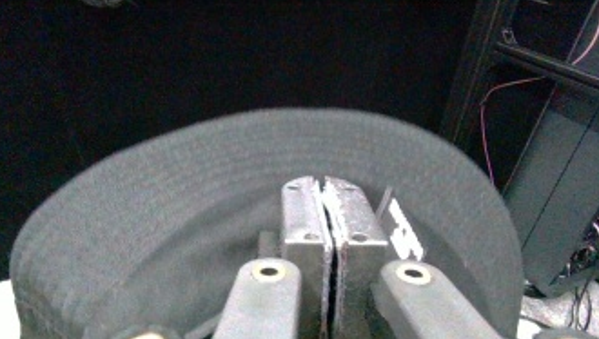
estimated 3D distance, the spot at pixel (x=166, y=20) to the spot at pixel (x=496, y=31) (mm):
944
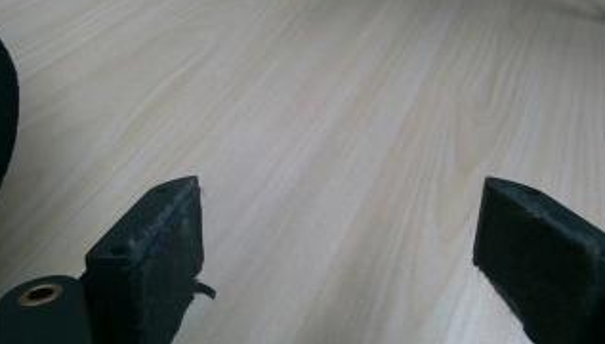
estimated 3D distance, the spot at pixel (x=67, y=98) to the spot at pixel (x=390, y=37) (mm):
192
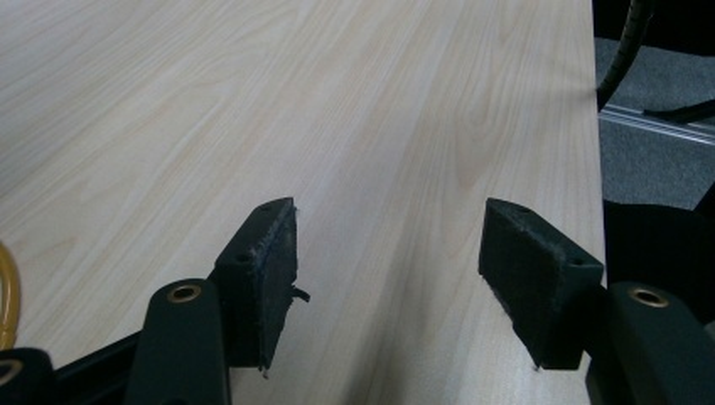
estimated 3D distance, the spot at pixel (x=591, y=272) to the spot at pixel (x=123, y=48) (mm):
320
